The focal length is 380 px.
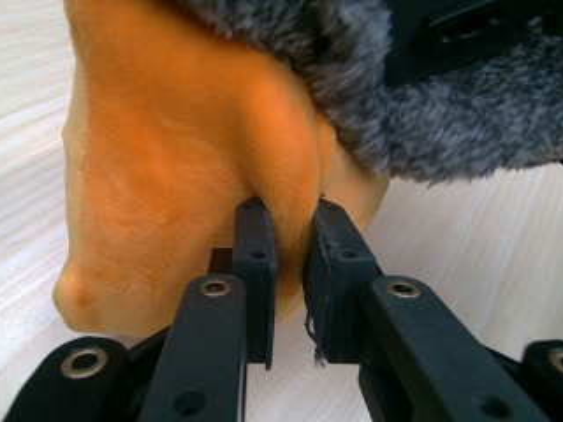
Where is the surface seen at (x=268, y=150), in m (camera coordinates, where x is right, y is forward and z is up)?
(-0.004, 0.102, 0.016)

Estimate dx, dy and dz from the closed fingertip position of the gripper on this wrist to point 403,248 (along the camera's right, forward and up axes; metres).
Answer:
(0.068, 0.109, -0.014)

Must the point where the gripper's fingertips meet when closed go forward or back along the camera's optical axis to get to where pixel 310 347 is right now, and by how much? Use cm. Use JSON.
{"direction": "forward", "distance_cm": 5.7}

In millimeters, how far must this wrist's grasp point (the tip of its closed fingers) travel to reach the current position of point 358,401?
92

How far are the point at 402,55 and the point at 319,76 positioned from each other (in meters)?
0.021

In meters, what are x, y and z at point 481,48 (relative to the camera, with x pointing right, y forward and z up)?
(0.047, 0.094, 0.039)

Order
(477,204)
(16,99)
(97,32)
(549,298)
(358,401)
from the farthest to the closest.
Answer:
1. (477,204)
2. (549,298)
3. (16,99)
4. (358,401)
5. (97,32)

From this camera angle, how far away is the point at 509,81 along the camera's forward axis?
0.101m

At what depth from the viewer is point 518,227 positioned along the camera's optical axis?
26.4cm

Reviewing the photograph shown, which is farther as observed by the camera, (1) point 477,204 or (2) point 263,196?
(1) point 477,204

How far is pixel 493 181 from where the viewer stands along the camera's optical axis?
0.288 m

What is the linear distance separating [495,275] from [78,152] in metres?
0.229

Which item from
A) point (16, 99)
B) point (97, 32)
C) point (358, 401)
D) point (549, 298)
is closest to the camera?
point (97, 32)

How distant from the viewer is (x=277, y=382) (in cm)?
15.7

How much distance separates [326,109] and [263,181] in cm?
3.0

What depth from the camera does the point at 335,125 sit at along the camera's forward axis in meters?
0.109

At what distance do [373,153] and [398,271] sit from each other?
0.117 meters

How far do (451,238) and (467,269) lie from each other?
0.022m

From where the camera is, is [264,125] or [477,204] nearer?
[264,125]

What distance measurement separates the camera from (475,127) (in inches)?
4.14

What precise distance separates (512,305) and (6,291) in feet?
0.825

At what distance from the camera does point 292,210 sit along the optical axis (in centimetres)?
9.3

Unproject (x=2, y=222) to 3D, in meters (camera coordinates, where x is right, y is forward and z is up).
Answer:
(-0.125, 0.161, -0.005)

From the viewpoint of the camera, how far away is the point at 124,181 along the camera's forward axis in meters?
0.094

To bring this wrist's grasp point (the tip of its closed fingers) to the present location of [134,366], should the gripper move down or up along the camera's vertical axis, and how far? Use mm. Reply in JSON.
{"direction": "down", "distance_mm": 19}

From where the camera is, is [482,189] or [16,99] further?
[482,189]

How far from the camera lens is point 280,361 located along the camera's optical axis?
163 mm
